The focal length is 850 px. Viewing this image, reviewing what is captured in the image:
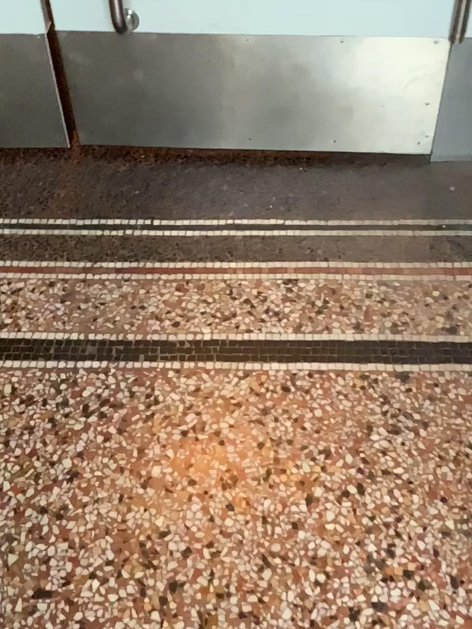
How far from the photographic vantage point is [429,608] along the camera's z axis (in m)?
1.31

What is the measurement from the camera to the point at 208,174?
6.52 ft

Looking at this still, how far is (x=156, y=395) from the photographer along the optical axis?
1.58 meters

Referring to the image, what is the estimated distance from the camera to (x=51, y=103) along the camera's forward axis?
6.37 ft

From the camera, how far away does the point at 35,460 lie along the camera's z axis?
1.50 meters

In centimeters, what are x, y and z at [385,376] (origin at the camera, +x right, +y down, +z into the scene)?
(28, 11, 159)

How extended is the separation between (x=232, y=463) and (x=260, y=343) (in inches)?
10.6

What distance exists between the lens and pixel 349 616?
51.4 inches

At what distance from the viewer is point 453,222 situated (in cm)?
186

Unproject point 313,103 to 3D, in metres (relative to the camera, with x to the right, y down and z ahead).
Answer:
(0.17, -0.48, 1.90)

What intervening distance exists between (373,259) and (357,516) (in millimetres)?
595

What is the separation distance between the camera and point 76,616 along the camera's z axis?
132 centimetres

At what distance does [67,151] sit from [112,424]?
782 mm

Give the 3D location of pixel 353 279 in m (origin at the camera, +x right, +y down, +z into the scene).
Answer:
(0.24, -0.07, 1.75)

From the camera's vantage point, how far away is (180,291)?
1750mm

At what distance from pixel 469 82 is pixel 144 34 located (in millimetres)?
709
